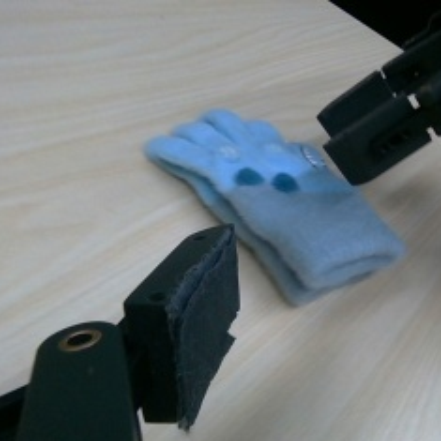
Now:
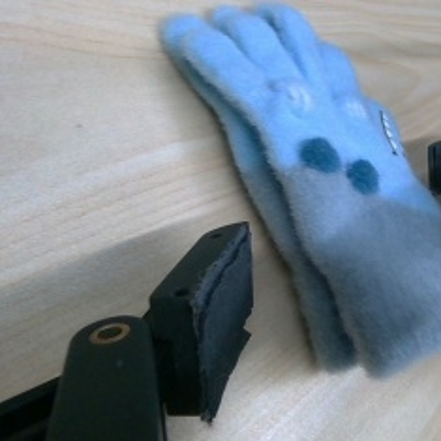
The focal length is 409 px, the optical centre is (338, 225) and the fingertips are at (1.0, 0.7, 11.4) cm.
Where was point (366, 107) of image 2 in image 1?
[287, 147]
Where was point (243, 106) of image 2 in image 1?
[195, 168]
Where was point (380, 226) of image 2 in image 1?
[301, 204]
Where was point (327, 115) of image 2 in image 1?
[253, 157]
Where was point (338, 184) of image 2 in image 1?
[266, 190]
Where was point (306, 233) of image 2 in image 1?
[250, 221]
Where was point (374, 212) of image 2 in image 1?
[299, 200]
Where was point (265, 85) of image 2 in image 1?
[207, 153]
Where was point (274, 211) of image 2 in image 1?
[232, 219]
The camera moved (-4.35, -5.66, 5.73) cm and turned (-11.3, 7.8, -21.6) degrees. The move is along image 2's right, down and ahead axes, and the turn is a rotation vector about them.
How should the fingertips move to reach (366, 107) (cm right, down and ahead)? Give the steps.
In image 1: (287, 147)
Lens distortion: small
Corrected for the turn = (287, 147) rotated by (11.3, -7.8, 21.6) degrees = (277, 32)
Parallax in x = 277 - 366 = -89 px
Pixels from centre = 277 - 338 = -61 px
Depth = (focal length × move right - pixels from centre × move ahead) / parallax = (409 × (-4.35) - (-61) × 5.73) / (-89) = (-1779.15 - (-349.53)) / (-89) = -1429.62 / (-89) = 16.1 cm
Right of the camera = (x - centre x) × depth / focal length = (366 - 338) × 16.1 / 409 = 1.1 cm
Down from the camera = (y - centre y) × depth / focal length = (107 - 225) × 16.1 / 409 = -4.6 cm
From the fingertips = (right, down, depth) - fingertips = (1.1, -4.6, 16.1) - (1.0, 0.7, 11.4) = (0.1, -5.3, 4.7) cm
Would closing now pinch that exact spot? no
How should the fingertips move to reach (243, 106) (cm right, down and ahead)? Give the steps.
In image 1: (195, 168)
Lens distortion: small
Corrected for the turn = (195, 168) rotated by (11.3, -7.8, 21.6) degrees = (170, 11)
Parallax in y = 11 - 106 = -95 px
Pixels from centre = 11 - 225 = -214 px
Depth = (focal length × move down - pixels from centre × move ahead) / parallax = (409 × (-5.66) - (-214) × 5.73) / (-95) = (-2314.94 - (-1226.22)) / (-95) = -1088.72 / (-95) = 11.5 cm
Right of the camera = (x - centre x) × depth / focal length = (243 - 338) × 11.5 / 409 = -2.7 cm
Down from the camera = (y - centre y) × depth / focal length = (106 - 225) × 11.5 / 409 = -3.3 cm
From the fingertips = (right, down, depth) - fingertips = (-2.7, -3.3, 11.5) - (1.0, 0.7, 11.4) = (-3.7, -4.0, 0.1) cm
Would closing now pinch that exact spot? no
